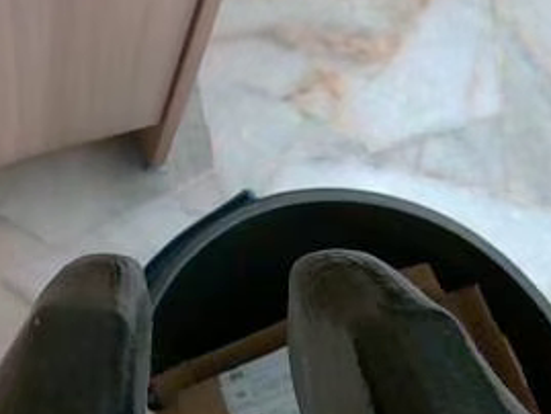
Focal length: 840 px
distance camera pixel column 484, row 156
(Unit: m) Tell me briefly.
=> Relative to the camera, pixel column 484, row 156 sits at a depth of 0.940 meters.
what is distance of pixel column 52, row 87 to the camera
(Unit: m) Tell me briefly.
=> In this image, the depth of pixel column 52, row 87 is roughly 0.594 meters.
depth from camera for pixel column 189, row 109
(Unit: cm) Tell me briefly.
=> From the lens, pixel column 189, row 109 is about 85.2 centimeters away.
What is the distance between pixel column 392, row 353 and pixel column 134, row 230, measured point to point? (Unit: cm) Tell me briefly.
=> Pixel column 392, row 353 and pixel column 134, row 230 sit about 72.5 centimeters from each other.
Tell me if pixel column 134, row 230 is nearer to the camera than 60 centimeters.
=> nope
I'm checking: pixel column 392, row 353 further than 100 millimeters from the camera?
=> nope
